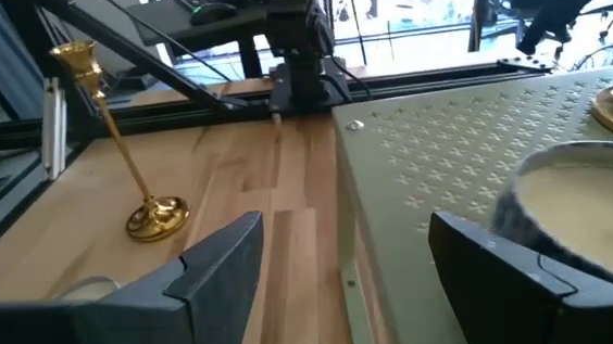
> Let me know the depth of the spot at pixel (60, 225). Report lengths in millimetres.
413 millimetres.
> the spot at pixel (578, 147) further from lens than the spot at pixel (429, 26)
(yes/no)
No.
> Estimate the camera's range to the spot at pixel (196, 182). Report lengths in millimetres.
444 millimetres.
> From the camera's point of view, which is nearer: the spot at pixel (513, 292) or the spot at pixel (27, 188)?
The spot at pixel (513, 292).
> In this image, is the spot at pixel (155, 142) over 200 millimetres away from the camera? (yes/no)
Yes.
